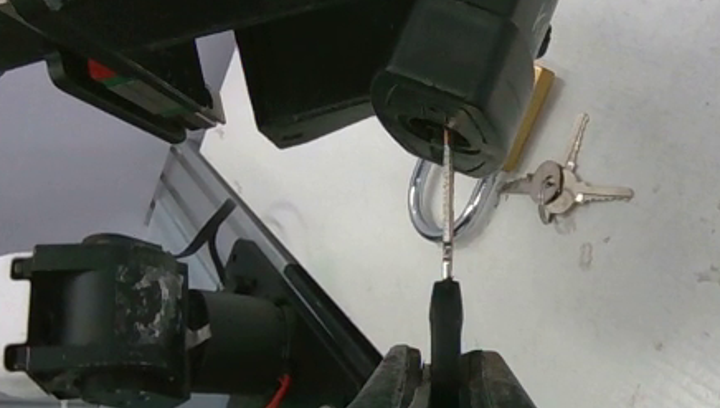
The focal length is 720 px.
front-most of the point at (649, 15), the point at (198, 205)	The point at (649, 15)
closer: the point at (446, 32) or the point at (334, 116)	The point at (446, 32)
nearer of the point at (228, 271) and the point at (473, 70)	The point at (473, 70)
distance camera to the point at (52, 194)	673 mm
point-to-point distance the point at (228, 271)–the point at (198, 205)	111 mm
